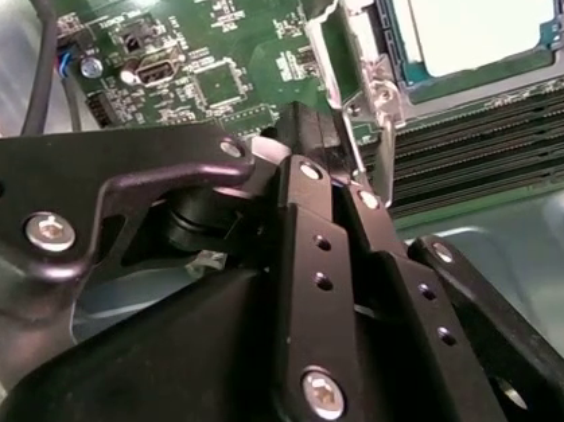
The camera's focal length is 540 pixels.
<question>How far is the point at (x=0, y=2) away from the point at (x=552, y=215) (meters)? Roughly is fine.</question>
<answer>0.23</answer>
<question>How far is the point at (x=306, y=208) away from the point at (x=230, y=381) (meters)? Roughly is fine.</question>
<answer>0.04</answer>
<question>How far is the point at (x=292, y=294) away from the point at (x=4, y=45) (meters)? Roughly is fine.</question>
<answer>0.18</answer>
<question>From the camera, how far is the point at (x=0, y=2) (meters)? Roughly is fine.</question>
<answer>0.19</answer>
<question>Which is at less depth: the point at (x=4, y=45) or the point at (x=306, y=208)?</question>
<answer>point at (x=306, y=208)</answer>
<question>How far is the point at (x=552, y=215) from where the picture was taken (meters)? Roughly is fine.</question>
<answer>0.22</answer>
